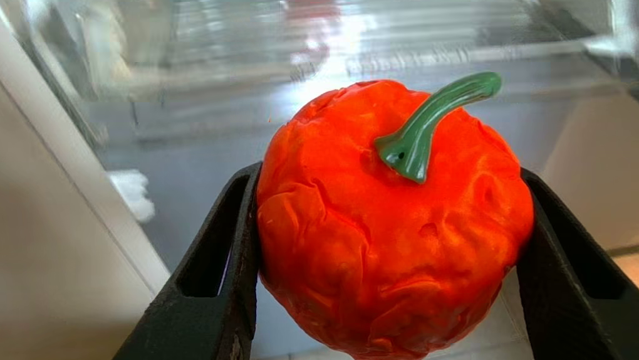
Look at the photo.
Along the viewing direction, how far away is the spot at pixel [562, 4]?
~41.5 centimeters
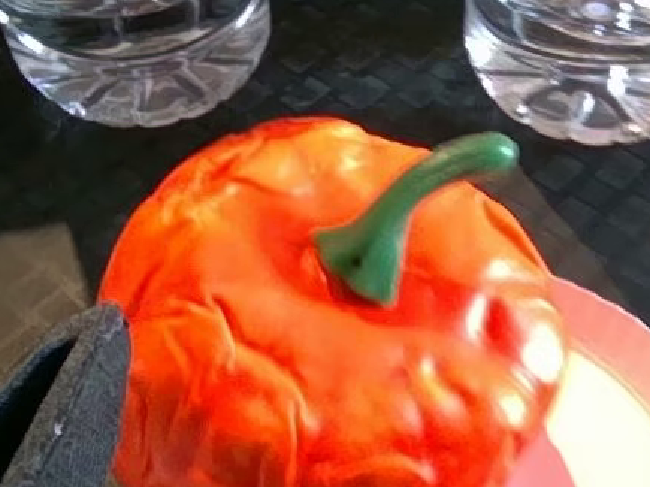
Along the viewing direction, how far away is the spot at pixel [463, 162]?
~13.8 centimeters
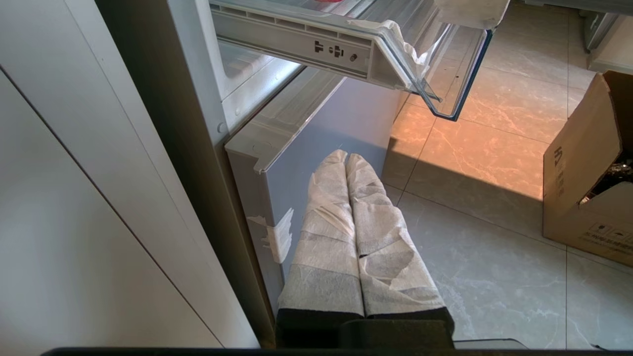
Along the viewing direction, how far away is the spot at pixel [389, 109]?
~79.0 centimeters
